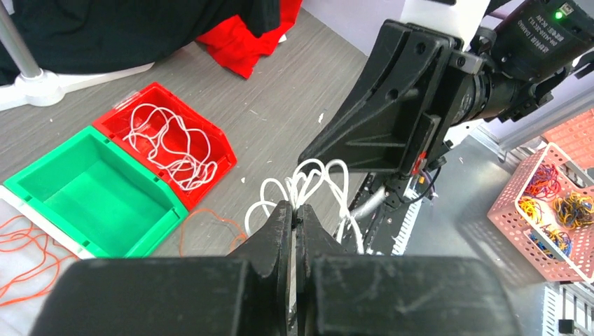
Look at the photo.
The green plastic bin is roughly 12.0 cm across.
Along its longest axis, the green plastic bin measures 18.3 cm.
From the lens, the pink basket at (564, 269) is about 62.9 cm away.
